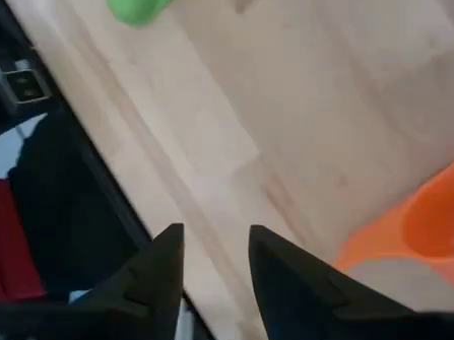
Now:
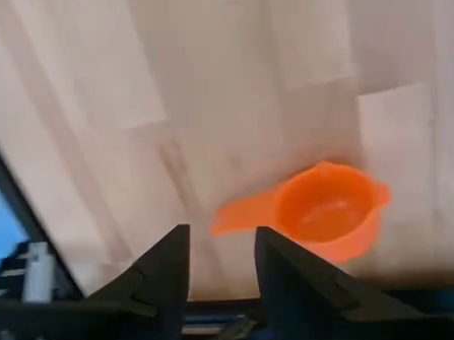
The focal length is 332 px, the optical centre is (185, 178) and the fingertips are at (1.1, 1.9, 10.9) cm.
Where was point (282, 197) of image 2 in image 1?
[413, 212]
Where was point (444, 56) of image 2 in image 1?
out of view
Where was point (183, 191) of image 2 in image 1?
[297, 227]
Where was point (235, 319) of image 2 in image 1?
out of view
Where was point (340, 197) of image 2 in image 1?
out of view
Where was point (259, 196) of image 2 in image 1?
[384, 217]
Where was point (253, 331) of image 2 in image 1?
out of view
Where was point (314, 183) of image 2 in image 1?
out of view
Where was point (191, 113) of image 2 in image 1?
[282, 141]
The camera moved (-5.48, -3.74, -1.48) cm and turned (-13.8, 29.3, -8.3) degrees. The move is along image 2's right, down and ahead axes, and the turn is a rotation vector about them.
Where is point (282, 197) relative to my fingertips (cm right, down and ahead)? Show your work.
Same point in image 1: (413, 212)
Lens distortion: small
With the camera's turn undone = (413, 212) rotated by (13.8, -29.3, 8.3) degrees = (214, 147)
Parallax in x = 214 - 282 = -68 px
Pixels from centre = 214 - 185 = 29 px
Depth = (focal length * move right - pixels from centre * move ahead) / parallax = (332 * (-5.48) - 29 * (-1.48)) / (-68) = (-1819.36 - (-42.92)) / (-68) = -1776.44 / (-68) = 26.1 cm
Right of the camera = (x - centre x) * depth / focal length = (282 - 185) * 26.1 / 332 = 7.6 cm
Down from the camera = (y - centre y) * depth / focal length = (197 - 178) * 26.1 / 332 = 1.5 cm
From the fingertips = (right, down, depth) - fingertips = (7.6, 1.5, 26.1) - (1.1, 1.9, 10.9) = (6.5, -0.4, 15.2) cm
Between the fingers? no
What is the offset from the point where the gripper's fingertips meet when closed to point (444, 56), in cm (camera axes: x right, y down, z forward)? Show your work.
Same point in image 1: out of view, so can't triangulate
Depth by eye: about 21.5 cm
Right of the camera: about 17.0 cm
Down from the camera: about -8.0 cm
From the fingertips = (right, down, depth) - fingertips = (17.0, -8.0, 21.5) - (1.1, 1.9, 10.9) = (15.9, -9.9, 10.6) cm
Between the fingers? no
